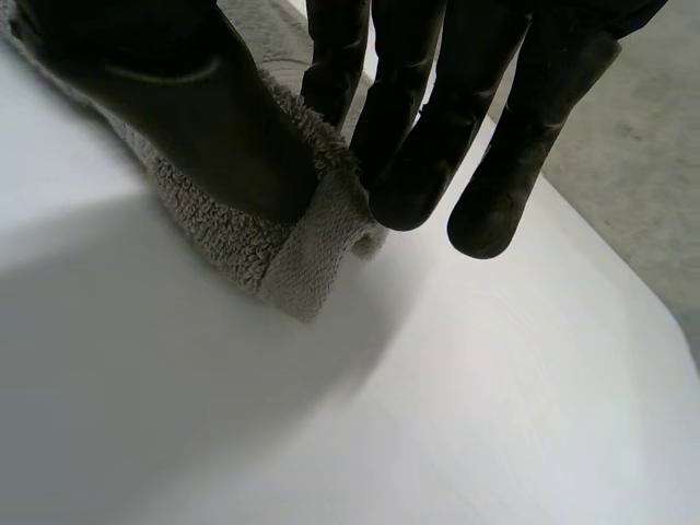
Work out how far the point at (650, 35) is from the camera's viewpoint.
approximately 49.4 centimetres
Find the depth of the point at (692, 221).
approximately 53.3 centimetres
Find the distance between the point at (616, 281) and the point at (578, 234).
approximately 6.9 centimetres
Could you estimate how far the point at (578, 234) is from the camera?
approximately 52.2 centimetres
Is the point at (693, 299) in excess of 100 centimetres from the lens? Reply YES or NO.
NO
